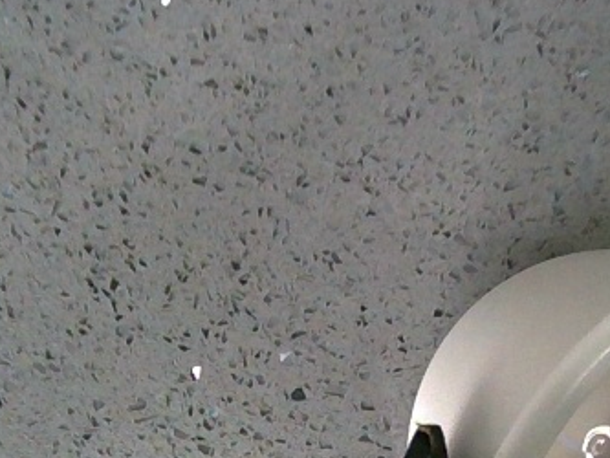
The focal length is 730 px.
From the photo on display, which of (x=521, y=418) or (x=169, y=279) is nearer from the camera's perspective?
(x=521, y=418)

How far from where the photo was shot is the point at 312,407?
0.173m

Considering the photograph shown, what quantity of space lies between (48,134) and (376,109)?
76 millimetres

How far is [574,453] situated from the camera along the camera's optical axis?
0.526ft

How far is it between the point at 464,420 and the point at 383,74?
0.102 meters

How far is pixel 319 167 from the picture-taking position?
17.6 centimetres

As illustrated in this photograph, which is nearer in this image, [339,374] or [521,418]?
[521,418]

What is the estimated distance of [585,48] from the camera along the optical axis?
0.577 feet

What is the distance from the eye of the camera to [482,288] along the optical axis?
6.82 inches

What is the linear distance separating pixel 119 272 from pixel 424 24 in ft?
0.304

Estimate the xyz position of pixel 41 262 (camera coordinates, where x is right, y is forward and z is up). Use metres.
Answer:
(-0.060, 0.176, -0.008)

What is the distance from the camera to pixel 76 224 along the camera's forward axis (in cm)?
17.7

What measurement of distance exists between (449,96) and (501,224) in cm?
3.3

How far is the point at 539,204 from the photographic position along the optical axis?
174mm

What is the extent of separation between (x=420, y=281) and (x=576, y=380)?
0.348 ft

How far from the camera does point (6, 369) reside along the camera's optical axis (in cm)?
17.6

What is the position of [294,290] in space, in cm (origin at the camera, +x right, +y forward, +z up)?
(-0.2, 17.5, -1.5)

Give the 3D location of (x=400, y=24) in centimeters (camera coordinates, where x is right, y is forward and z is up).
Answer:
(2.3, 17.8, 4.8)

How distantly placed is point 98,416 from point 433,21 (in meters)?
0.123

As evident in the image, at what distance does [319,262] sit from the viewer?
175mm
